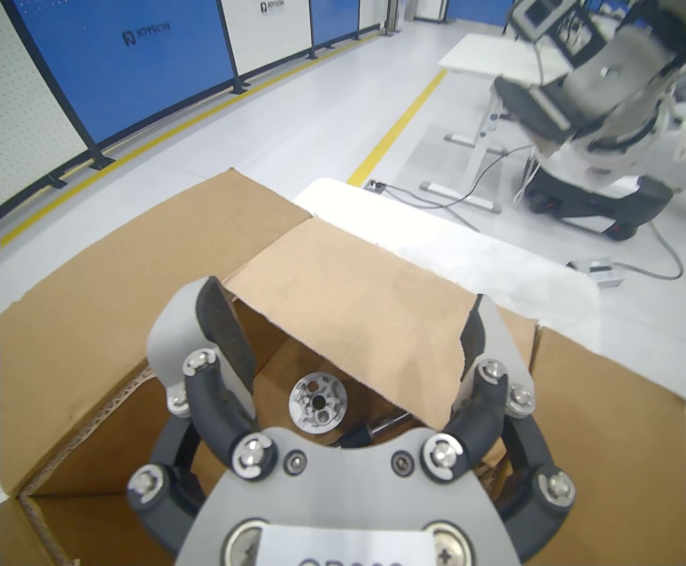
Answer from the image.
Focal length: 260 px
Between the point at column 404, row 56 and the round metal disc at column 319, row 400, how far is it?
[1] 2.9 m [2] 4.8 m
[2] 4.8 m
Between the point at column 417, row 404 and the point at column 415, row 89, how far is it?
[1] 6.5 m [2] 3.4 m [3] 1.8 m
[2] 3.4 m
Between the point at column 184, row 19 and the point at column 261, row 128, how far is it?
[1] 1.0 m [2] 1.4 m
[1] 1.0 m
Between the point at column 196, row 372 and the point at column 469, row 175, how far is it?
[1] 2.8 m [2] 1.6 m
[2] 1.6 m
